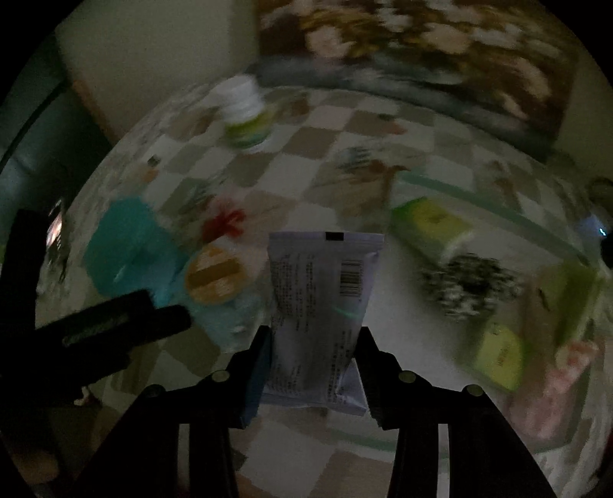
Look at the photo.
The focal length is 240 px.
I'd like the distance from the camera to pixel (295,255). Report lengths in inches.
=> Approximately 4.6 in.
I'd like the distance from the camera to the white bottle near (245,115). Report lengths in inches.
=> Approximately 8.9 in.
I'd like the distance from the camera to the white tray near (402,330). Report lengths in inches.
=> Approximately 6.9 in.
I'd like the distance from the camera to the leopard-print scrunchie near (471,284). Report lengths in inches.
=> Approximately 6.2 in.
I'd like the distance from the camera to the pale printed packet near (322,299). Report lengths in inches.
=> Approximately 4.4 in.
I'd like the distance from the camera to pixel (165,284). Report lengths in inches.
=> Approximately 7.7 in.
